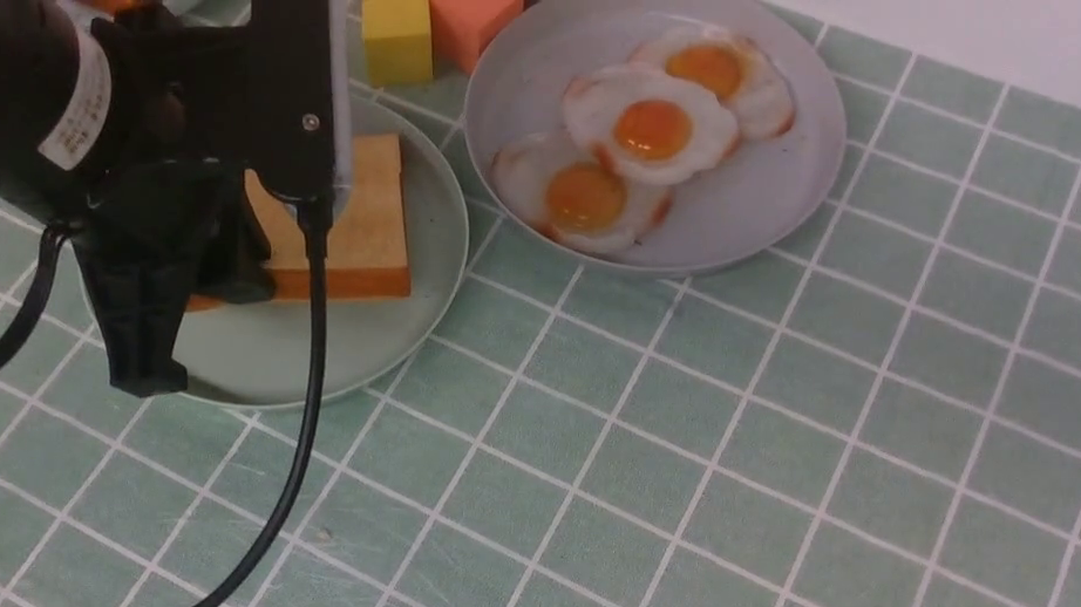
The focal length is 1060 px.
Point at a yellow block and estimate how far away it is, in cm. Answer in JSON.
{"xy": [391, 66], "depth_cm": 56.2}
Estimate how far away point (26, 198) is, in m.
0.345
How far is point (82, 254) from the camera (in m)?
0.384
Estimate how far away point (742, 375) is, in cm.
48.9
